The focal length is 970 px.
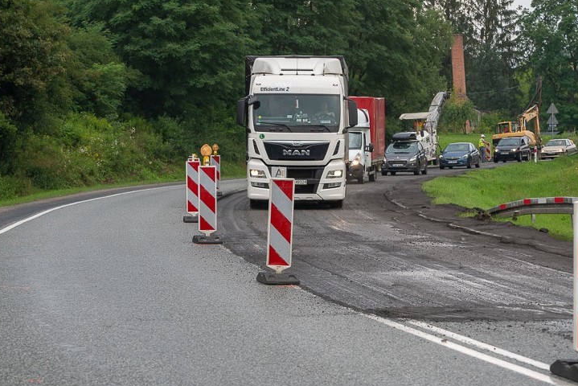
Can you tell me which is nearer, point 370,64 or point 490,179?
point 490,179

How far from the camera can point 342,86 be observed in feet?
77.3

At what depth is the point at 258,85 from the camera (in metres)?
23.3

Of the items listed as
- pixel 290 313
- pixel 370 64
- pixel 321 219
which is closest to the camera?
pixel 290 313

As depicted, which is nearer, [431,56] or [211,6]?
[211,6]

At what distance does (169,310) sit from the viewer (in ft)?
31.5

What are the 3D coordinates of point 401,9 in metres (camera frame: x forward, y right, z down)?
(70.91, 8.21, -13.40)

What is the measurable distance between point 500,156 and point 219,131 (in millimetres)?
20711

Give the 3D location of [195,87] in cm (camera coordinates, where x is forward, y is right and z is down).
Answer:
(5235, -500, -567)

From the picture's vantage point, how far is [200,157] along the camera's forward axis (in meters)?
52.9

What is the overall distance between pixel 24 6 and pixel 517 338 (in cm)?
2928

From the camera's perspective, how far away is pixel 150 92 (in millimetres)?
54118

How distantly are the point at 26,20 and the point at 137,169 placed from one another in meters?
14.0

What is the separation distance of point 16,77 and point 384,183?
13.5m

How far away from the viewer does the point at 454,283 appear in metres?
11.3

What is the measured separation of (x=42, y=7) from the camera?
114 ft

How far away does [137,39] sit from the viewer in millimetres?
50357

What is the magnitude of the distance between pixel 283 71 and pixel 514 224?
780 cm

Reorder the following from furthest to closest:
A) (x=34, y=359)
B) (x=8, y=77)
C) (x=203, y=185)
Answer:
(x=8, y=77) → (x=203, y=185) → (x=34, y=359)

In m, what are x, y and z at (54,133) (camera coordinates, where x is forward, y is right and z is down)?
(38.18, -9.17, -2.34)

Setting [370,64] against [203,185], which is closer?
[203,185]

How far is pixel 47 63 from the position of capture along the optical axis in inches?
1330

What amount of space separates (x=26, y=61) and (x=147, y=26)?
677 inches
